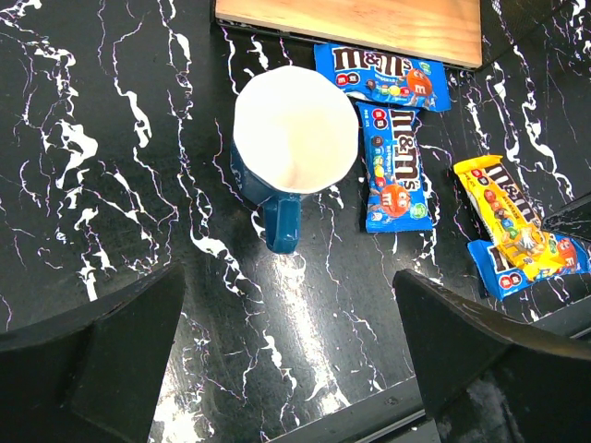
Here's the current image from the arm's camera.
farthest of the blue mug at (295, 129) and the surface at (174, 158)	surface at (174, 158)
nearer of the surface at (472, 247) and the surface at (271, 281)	surface at (271, 281)
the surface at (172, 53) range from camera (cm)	32.9
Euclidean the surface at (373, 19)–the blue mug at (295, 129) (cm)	21.5
